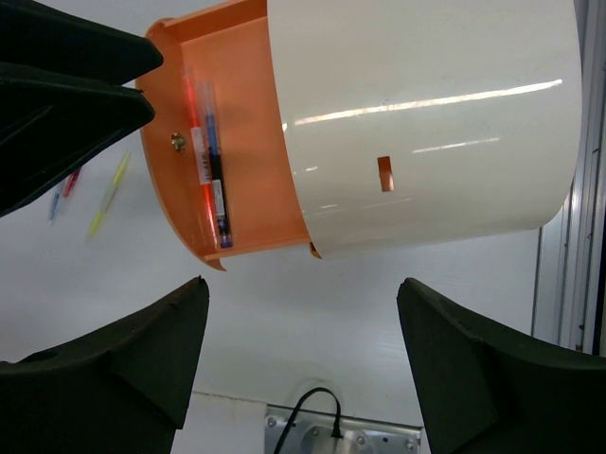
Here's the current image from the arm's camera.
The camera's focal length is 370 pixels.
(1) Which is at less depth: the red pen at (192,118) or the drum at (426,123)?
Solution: drum
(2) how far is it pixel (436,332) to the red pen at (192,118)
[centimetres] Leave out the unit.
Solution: 28
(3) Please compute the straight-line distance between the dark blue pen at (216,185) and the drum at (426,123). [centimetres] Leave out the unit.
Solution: 18
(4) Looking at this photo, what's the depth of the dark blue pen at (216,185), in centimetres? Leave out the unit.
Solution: 31
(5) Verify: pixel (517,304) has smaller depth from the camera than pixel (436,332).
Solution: no
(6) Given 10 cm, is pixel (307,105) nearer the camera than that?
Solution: no
